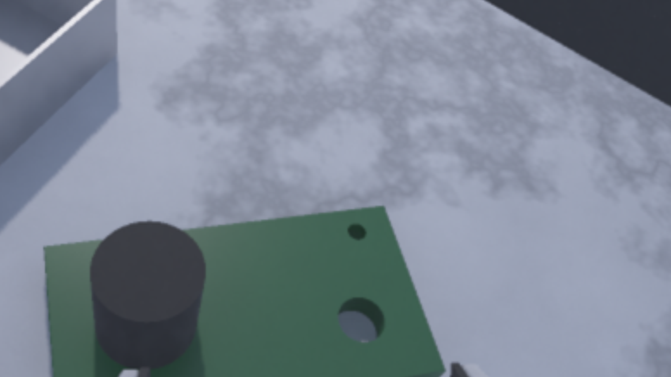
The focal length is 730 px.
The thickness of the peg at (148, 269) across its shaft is 0.037 m.
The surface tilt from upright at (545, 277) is 90°.
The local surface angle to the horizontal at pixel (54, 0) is 90°.
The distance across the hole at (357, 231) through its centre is 0.008 m.
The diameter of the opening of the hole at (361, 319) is 0.019 m.
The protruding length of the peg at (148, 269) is 0.041 m.
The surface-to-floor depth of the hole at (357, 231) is 0.005 m.
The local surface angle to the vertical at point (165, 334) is 0°.
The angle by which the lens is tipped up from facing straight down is 37°.
